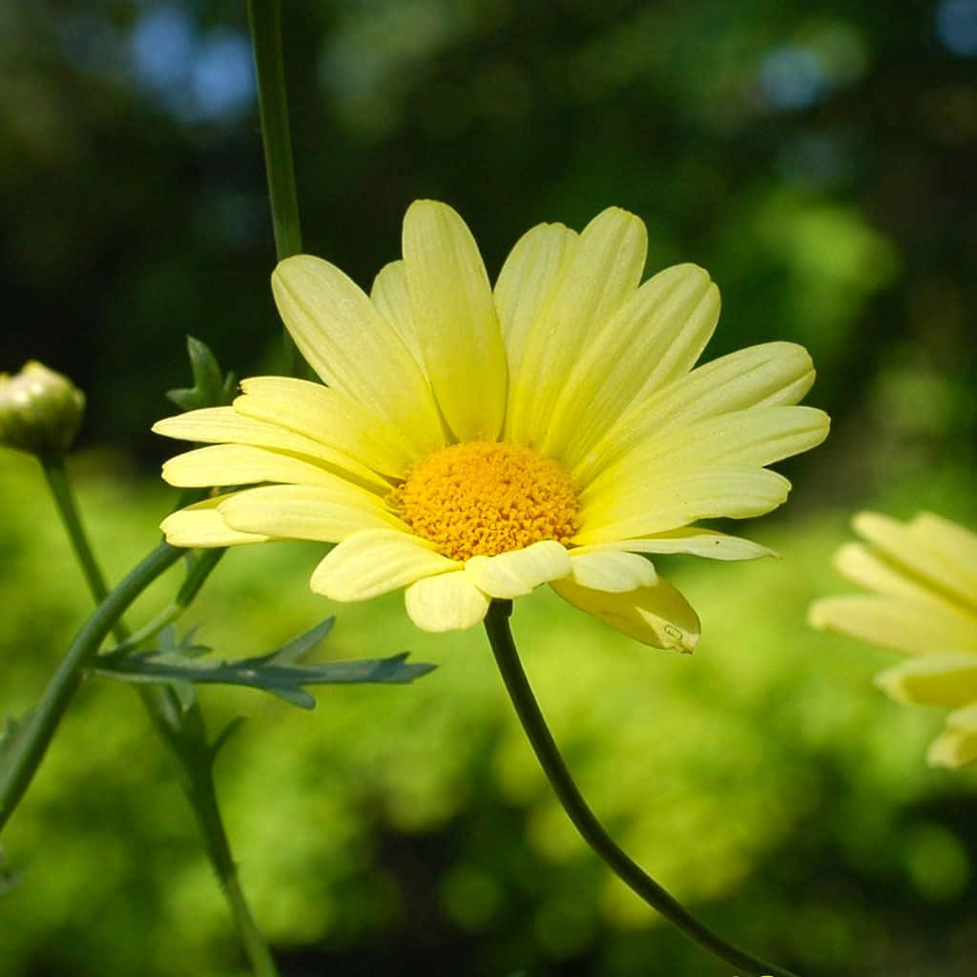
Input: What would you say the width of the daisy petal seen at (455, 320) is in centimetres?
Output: 0.7
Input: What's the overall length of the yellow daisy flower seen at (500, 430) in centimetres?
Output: 5.7
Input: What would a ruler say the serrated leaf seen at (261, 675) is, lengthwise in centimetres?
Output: 2.9
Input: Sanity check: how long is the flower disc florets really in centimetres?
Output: 1.6
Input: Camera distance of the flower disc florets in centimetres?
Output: 18.3
